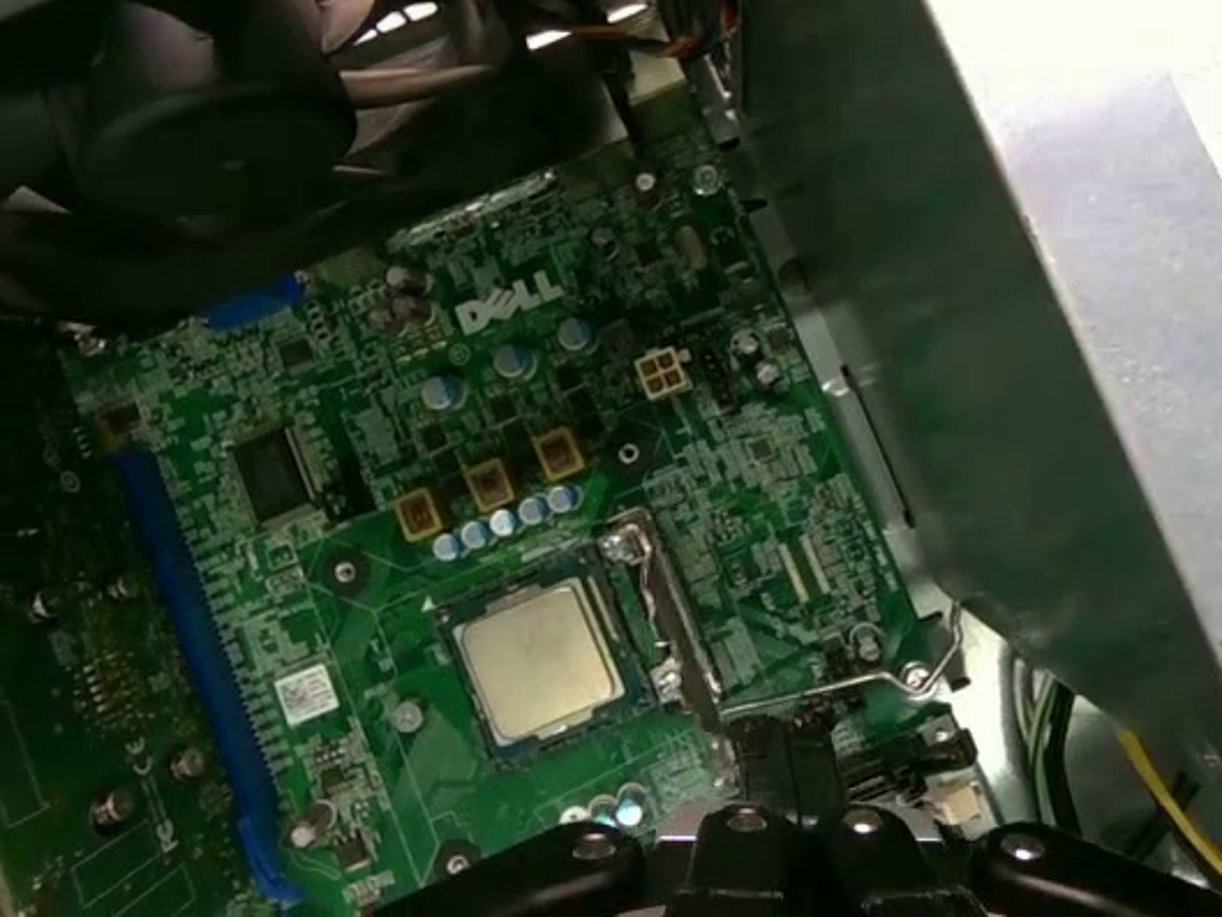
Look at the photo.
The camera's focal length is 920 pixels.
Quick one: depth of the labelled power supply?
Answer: Roughly 8.5 centimeters from the viewpoint.
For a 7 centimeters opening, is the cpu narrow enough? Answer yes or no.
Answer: Yes.
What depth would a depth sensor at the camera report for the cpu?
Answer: It's 21.5 centimeters away.
